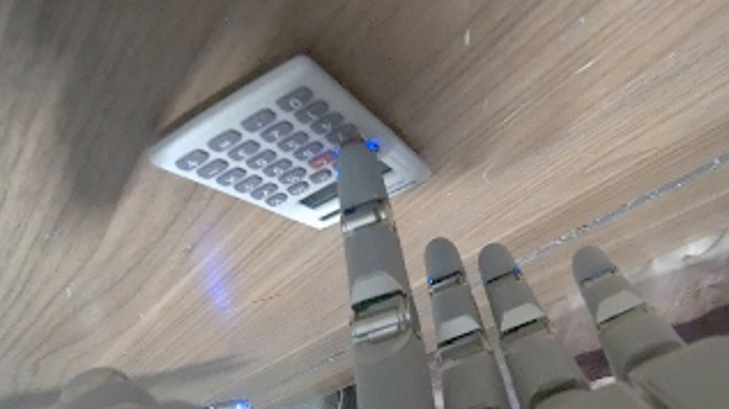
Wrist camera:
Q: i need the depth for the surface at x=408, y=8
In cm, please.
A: 10.5 cm
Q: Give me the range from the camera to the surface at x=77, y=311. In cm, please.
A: 19.2 cm
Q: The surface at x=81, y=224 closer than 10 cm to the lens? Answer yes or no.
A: No
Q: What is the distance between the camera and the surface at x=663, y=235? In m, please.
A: 0.277 m
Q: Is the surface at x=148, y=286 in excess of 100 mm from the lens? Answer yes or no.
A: Yes
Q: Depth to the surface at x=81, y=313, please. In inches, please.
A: 7.7 in
